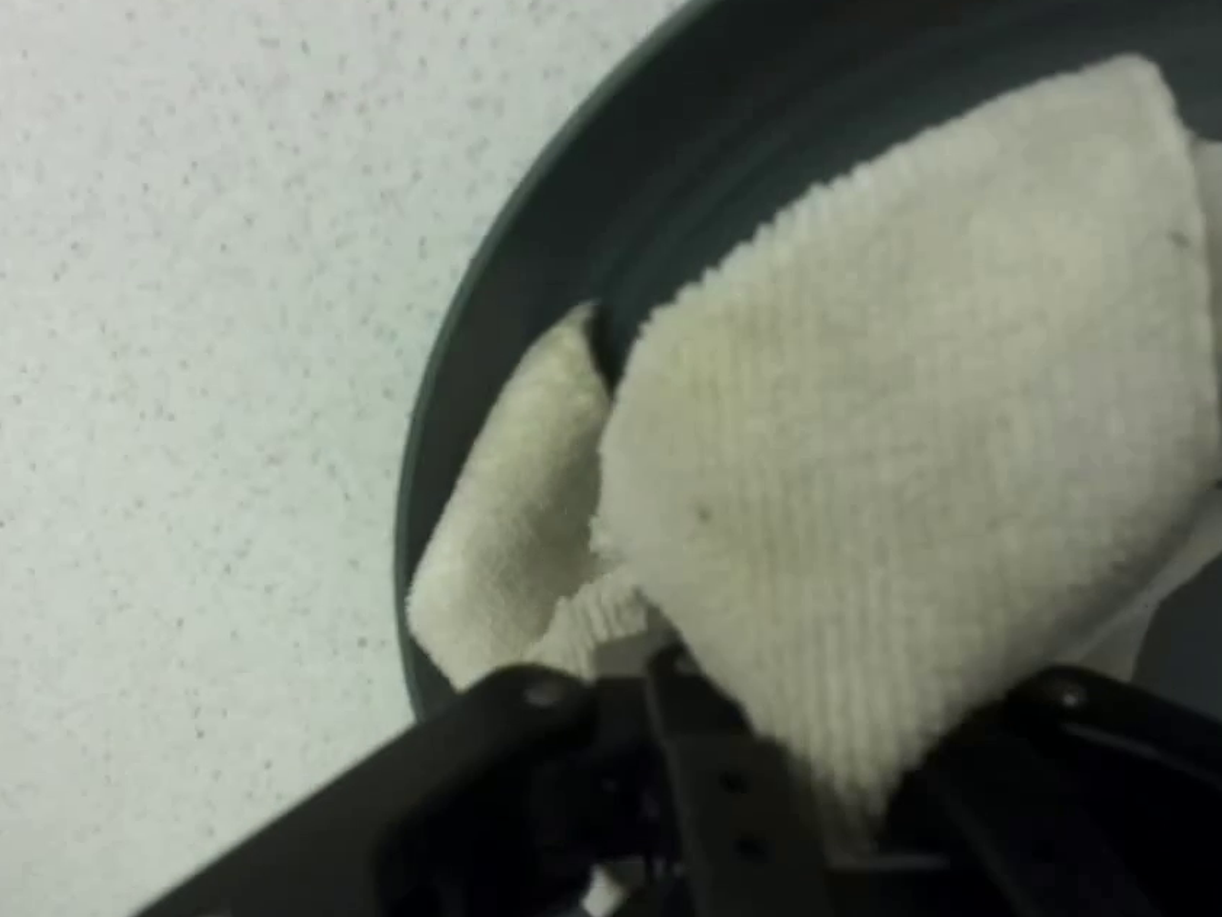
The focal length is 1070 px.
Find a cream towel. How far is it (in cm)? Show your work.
Position in the image: (914, 406)
Edge pixels: (782, 211), (1037, 669)
Apparent span = √((1037 - 782)² + (669 - 211)²) = 524 px
Actual span ≈ 5.8 cm
Depth = focal length · actual span / apparent span = 1070 · 5.8 / 524 = 11.8 cm
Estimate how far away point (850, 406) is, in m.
0.12
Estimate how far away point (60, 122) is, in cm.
22.8
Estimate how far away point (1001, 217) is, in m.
0.12
